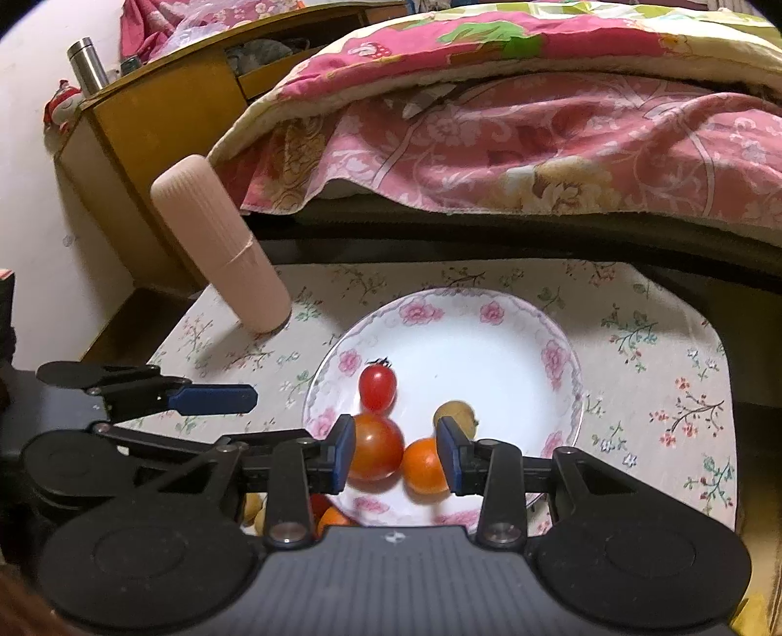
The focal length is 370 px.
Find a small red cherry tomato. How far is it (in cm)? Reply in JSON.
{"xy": [375, 386], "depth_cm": 24.9}
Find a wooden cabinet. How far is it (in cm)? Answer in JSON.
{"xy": [147, 113], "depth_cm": 49.6}
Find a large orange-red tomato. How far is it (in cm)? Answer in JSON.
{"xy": [373, 452], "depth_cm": 20.0}
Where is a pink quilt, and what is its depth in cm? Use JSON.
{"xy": [537, 123], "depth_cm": 19.7}
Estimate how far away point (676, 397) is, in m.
0.191
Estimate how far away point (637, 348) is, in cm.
22.6
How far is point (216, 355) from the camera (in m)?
0.364
